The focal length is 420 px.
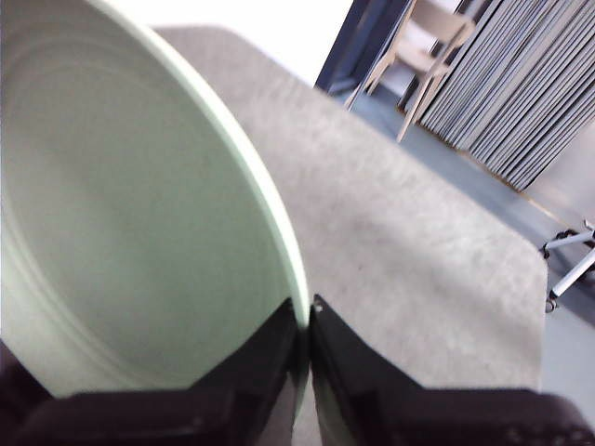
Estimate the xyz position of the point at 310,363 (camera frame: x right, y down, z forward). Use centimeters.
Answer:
(0.2, 3.9, 11.7)

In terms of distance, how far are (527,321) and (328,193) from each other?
0.326 m

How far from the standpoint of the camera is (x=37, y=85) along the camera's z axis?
14.8 centimetres

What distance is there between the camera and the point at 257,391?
77 mm

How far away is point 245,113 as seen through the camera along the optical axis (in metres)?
0.648

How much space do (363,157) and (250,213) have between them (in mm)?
605

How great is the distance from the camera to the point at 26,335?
194 millimetres

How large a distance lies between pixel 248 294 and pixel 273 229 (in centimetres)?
5.3

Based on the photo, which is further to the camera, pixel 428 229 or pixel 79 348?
pixel 428 229

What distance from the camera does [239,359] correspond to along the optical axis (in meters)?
0.090

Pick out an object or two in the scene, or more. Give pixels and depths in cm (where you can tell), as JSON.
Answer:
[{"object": "green plate", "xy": [139, 231], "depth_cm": 16.3}, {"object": "chair", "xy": [440, 20]}]

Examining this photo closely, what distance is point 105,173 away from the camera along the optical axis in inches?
6.18

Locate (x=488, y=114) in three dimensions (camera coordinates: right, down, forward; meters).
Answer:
(1.235, -0.732, 2.849)

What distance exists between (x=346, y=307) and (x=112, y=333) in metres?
0.295

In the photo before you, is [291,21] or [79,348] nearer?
[79,348]

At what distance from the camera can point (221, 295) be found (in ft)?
0.512

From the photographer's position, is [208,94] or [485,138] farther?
[485,138]

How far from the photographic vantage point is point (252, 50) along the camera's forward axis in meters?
0.832
